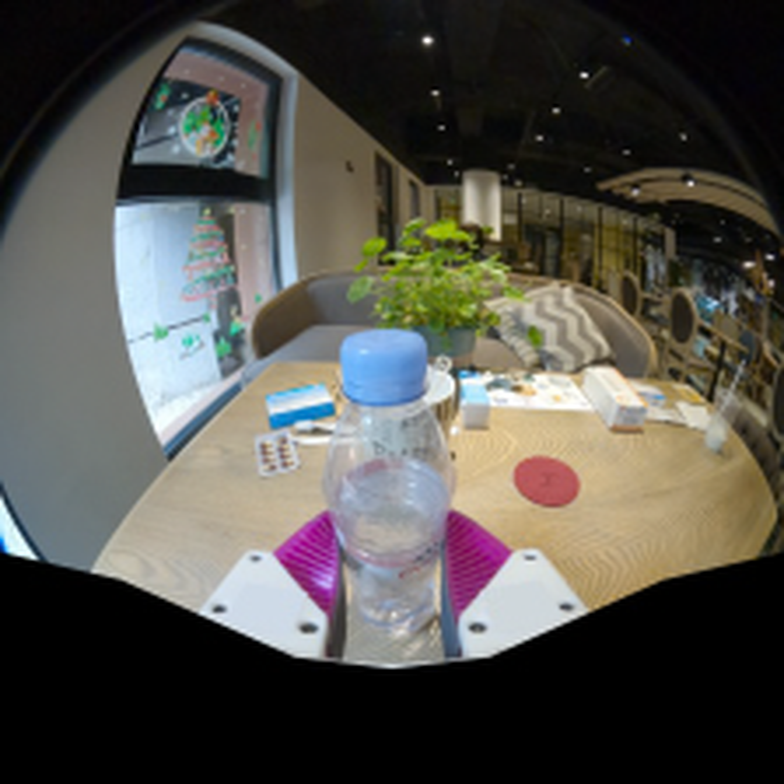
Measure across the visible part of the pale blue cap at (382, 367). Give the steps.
Actual size ≈ 2.6 cm
Edges: (341, 367), (425, 367)
Size in pixels = 425 − 341 = 84 px
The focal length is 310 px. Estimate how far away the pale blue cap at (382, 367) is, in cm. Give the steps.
Depth = focal length × actual size / size in pixels = 310 × 2.6 / 84 = 9.6 cm
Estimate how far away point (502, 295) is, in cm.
137.5
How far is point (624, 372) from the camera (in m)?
1.089
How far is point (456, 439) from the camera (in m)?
0.416
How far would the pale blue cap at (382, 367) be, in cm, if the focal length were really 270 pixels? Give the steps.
Depth = focal length × actual size / size in pixels = 270 × 2.6 / 84 = 8.4 cm
